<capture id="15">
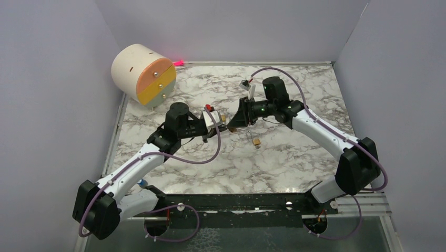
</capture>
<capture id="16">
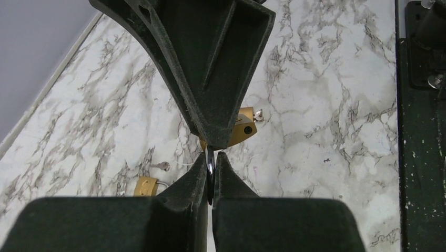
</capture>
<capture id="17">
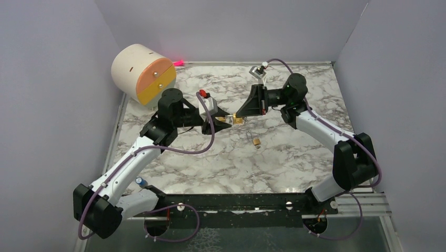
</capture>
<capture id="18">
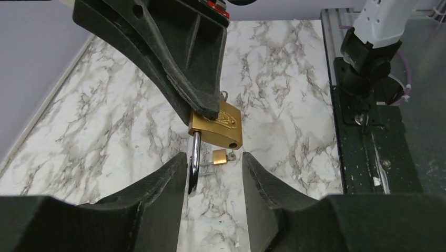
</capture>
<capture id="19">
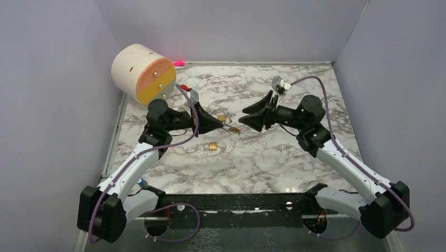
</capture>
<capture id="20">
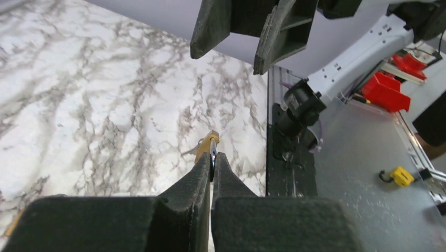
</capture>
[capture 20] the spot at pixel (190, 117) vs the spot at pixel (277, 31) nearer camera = spot at pixel (277, 31)
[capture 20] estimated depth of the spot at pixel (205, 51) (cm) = 17.6
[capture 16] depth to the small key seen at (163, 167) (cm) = 38.1
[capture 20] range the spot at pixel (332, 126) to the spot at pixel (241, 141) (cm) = 33.7
